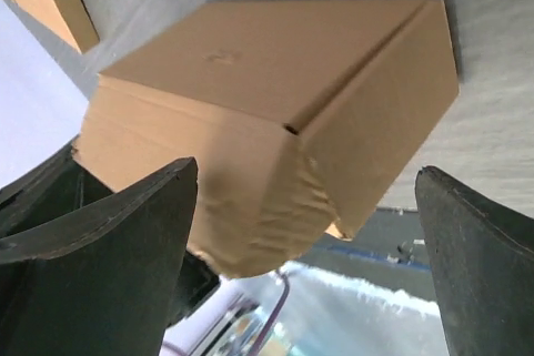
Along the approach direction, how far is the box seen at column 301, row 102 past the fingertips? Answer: Approximately 0.6 in.
